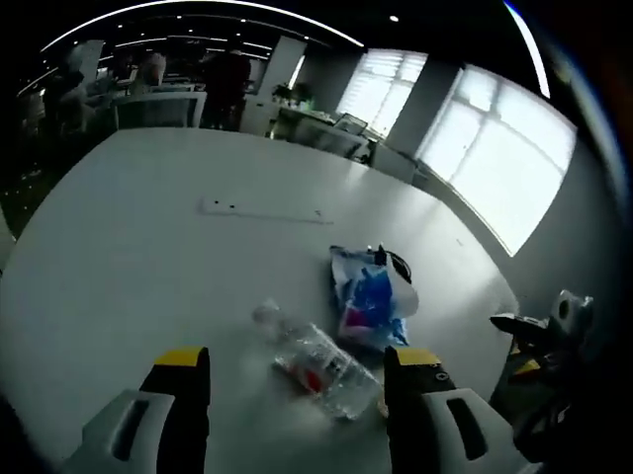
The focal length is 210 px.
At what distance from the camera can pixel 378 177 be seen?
2.651 ft

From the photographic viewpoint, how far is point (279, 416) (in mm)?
175

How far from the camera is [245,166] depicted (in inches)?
20.21

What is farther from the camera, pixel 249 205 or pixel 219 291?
pixel 249 205

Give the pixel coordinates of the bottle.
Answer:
[316,357]

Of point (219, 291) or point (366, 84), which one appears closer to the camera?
point (219, 291)

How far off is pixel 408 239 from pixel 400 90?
10.824ft

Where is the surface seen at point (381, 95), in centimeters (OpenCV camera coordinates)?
(124.7, -264.5, 269.4)

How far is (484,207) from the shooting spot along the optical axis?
1.671m

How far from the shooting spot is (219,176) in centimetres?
44.5

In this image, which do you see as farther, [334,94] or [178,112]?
[334,94]

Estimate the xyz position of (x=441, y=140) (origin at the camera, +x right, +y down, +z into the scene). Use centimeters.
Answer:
(169.4, -139.3, 199.6)

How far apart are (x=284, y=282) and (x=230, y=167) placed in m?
0.363

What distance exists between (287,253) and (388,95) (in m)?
3.655

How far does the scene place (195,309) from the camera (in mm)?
231

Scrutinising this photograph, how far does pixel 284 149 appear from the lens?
2.281 feet

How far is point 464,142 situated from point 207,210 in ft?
8.933

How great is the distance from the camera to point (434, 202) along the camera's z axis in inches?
35.28
